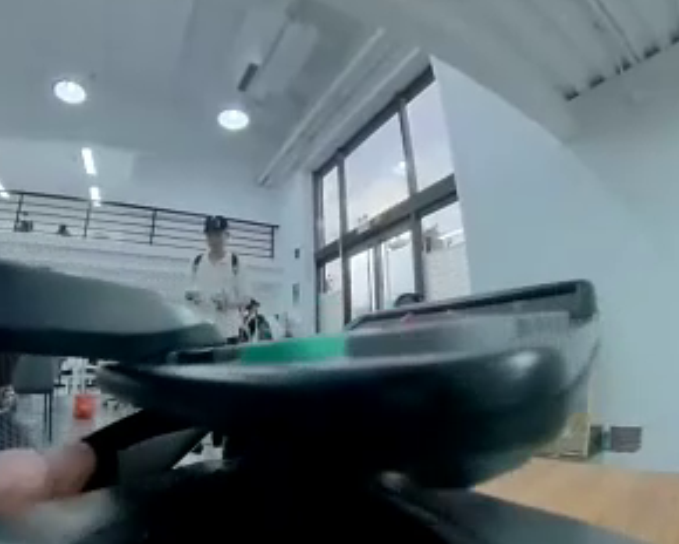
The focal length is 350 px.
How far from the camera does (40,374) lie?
6.706 ft

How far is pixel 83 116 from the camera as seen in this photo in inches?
204.57

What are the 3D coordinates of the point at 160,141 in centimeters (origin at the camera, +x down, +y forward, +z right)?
(-265.3, 629.6, -349.3)

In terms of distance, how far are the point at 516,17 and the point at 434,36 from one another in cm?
64.6

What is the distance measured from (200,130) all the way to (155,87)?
1.302 m

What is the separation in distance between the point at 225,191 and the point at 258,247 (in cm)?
136.8

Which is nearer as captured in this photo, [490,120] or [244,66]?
[490,120]

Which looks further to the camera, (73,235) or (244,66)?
(73,235)

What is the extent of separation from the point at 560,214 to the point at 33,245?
24.333 ft

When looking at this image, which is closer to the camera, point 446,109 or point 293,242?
point 446,109

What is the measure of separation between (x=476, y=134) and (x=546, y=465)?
3.395 metres

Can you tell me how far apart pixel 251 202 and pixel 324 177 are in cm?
164.0

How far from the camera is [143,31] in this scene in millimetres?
4040

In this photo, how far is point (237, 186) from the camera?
7.141m

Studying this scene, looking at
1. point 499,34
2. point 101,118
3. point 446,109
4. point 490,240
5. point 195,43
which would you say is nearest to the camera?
point 499,34

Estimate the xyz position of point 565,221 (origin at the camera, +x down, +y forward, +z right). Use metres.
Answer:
(-0.405, 2.609, 1.781)

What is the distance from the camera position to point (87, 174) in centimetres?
568.6

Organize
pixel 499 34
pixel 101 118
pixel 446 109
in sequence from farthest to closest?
pixel 101 118
pixel 446 109
pixel 499 34

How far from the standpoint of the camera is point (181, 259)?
6.229 meters

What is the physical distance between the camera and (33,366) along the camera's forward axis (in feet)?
6.632

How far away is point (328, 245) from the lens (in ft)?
20.426

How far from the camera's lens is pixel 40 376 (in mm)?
2038

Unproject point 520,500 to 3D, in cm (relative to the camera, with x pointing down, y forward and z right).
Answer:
(37.6, 51.0, 31.8)
